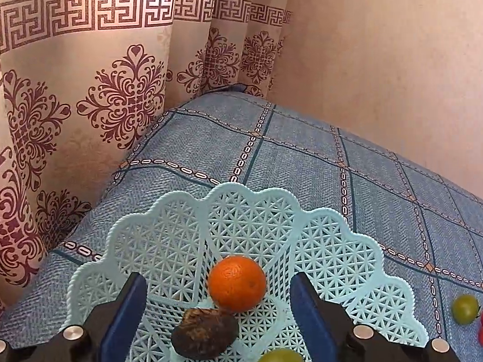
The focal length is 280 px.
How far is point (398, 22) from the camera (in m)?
0.680
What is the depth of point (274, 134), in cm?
38.1
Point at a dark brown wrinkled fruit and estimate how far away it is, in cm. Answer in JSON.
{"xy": [205, 333], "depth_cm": 14.6}
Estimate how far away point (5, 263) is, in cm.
16.5
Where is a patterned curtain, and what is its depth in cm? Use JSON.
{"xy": [37, 127], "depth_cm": 25.9}
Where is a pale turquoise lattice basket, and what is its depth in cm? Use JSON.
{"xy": [355, 263], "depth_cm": 18.9}
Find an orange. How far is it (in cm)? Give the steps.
Location: (236, 283)
Edges: (212, 299), (262, 268)
Size in pixels = √((262 - 212)² + (299 - 268)²) = 59 px
True size ≈ 3.8 cm
Distance = focal length · true size / size in pixels = 280 · 3.8 / 59 = 18.0 cm
